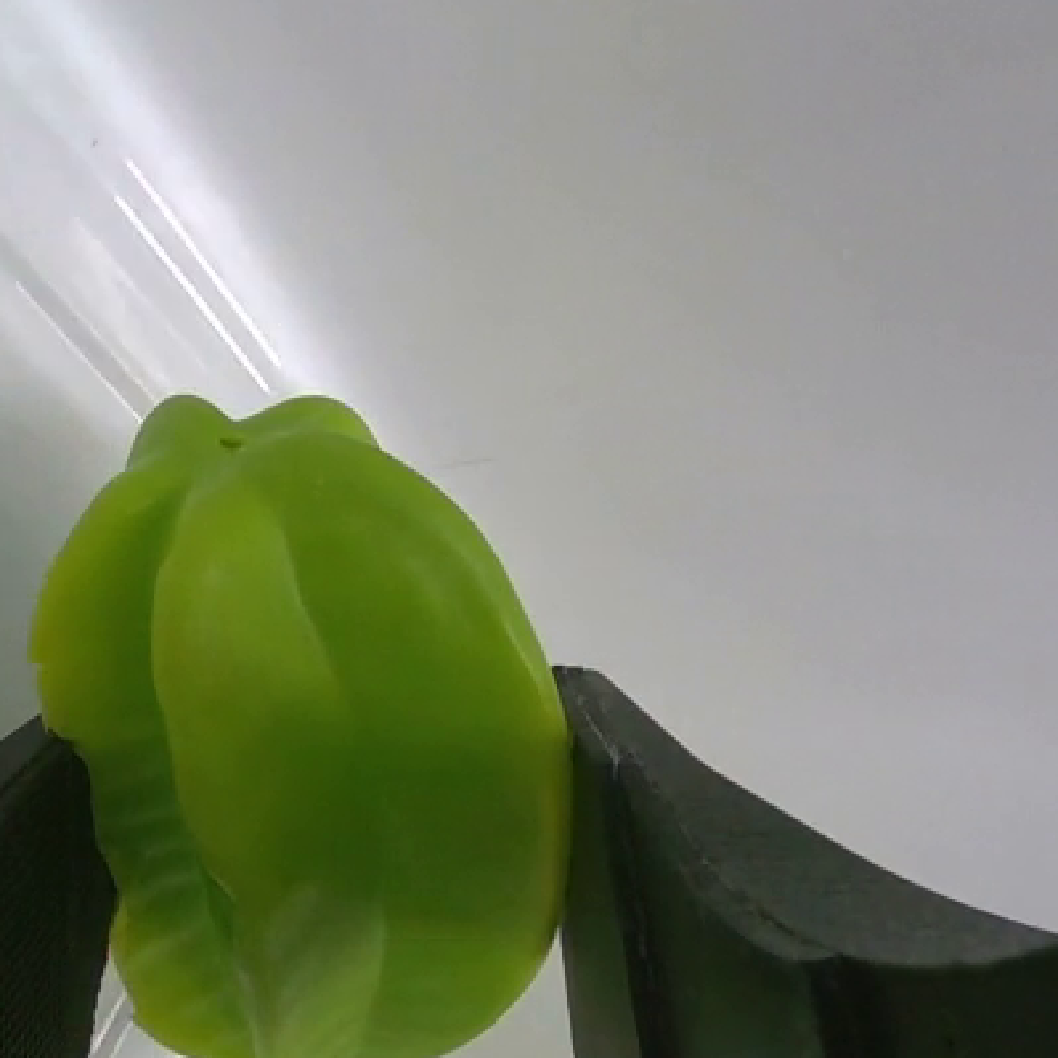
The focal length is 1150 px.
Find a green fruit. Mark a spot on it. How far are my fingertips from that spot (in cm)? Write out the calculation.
Where the fingertips would meet: at (341, 693), depth ≈ 14.9 cm
Green fruit: at (306, 709), depth ≈ 10.8 cm
Forward = object depth - fingertip depth = 10.8 - 14.9 = -4.1 cm
Right of the fingertips ≈ -0.1 cm
Down from the fingertips ≈ -0.4 cm
Distance = √(forward² + right² + down²) = √((-4.1)² + (-0.1)² + (-0.4)²) = 4.1 cm
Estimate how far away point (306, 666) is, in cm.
10.8
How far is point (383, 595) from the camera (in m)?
0.11
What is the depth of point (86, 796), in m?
0.12
